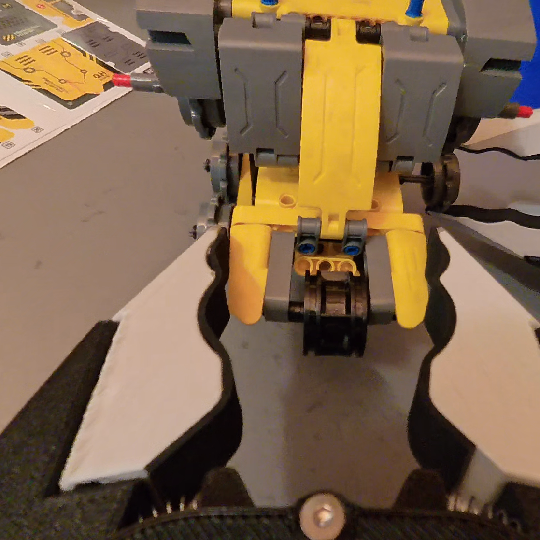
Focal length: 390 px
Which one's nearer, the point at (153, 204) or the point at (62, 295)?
The point at (62, 295)
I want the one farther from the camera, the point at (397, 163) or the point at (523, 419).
The point at (397, 163)
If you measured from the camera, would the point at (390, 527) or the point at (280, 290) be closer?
The point at (390, 527)
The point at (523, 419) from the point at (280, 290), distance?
7.7 cm
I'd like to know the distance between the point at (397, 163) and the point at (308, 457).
13.0 cm
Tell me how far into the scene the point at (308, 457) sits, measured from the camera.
17.2 cm
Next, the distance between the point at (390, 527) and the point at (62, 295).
18.2 cm
